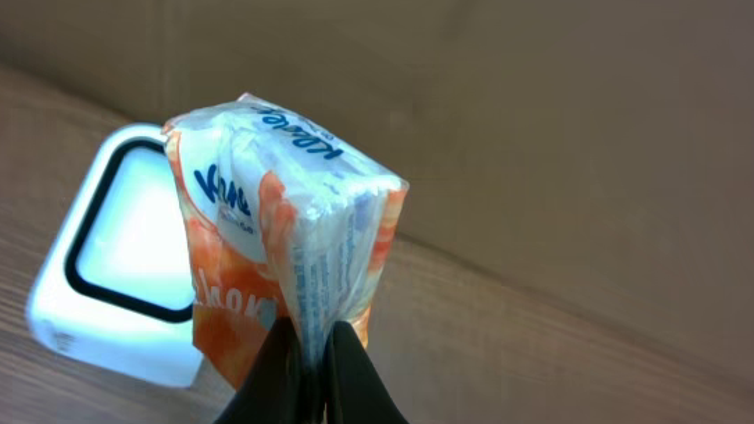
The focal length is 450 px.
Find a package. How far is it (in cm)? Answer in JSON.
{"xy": [290, 202], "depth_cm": 6.9}
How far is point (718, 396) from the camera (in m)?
0.37
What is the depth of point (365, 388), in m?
0.06
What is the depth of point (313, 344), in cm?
8.1
